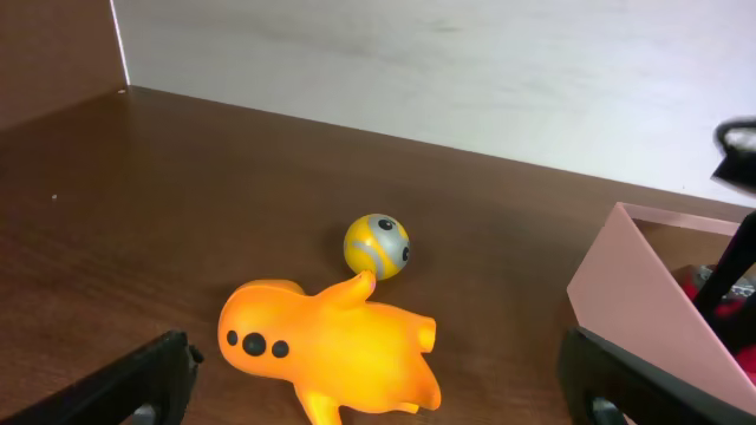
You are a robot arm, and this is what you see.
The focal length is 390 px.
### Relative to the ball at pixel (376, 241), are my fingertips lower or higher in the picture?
Lower.

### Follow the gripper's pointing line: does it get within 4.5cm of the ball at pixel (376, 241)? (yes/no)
No.

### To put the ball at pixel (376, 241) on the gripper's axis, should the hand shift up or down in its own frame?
Down.

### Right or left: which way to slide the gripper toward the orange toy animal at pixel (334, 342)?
Left.

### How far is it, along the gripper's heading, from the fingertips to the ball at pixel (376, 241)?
0.195m.

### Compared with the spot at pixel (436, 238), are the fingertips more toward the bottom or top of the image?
Bottom.

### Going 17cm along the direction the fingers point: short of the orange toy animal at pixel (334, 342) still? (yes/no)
No.

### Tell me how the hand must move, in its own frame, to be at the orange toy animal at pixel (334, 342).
Left 0.025m; down 0.087m; forward 0.090m.

